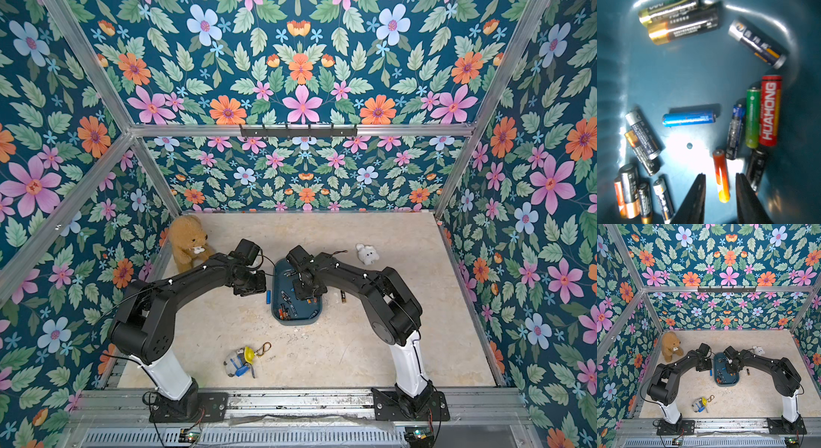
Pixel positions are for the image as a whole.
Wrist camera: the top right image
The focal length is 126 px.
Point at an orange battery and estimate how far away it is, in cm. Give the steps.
Pixel: (719, 164)
Edge pixels: (718, 149), (726, 202)
Apparent span = sqrt((726 - 718)^2 + (202 - 149)^2) = 54 px
Actual span: about 4.5 cm
Distance = focal length * actual span / apparent span = 126 * 4.5 / 54 = 10.5 cm
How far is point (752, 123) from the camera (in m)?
0.096
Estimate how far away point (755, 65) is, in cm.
9.4
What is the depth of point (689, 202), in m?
0.066
